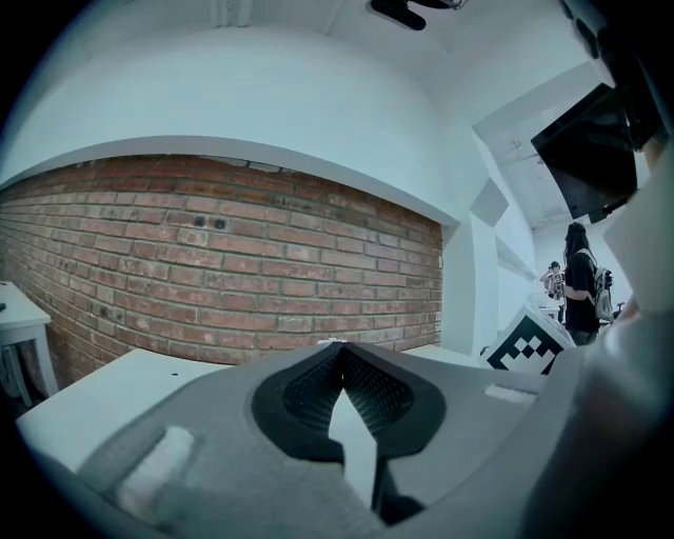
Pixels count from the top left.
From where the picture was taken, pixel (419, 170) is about 59.9 centimeters away.
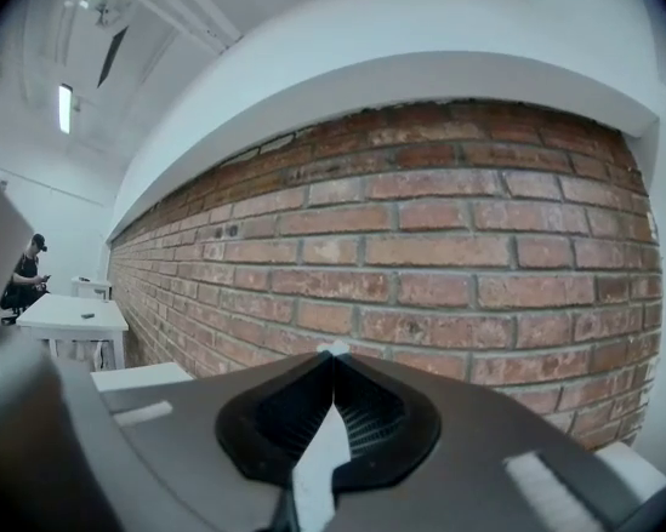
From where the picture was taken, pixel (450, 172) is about 25.0 centimeters away.
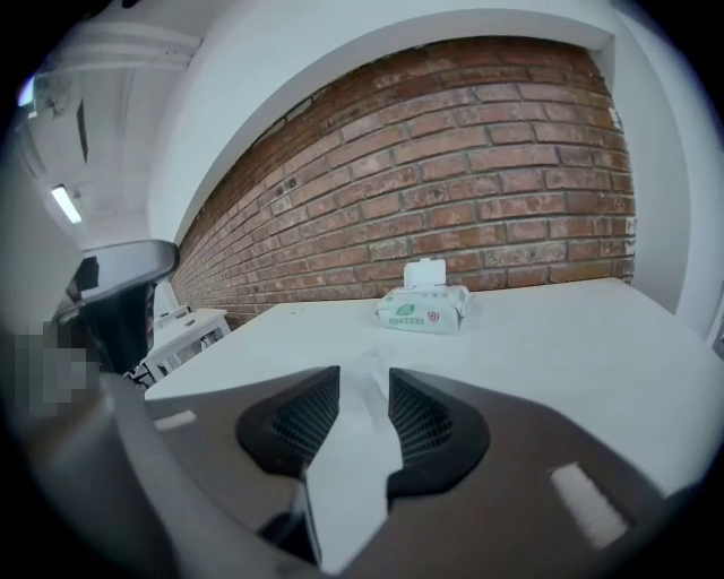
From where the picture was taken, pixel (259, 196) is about 57.4 centimeters away.
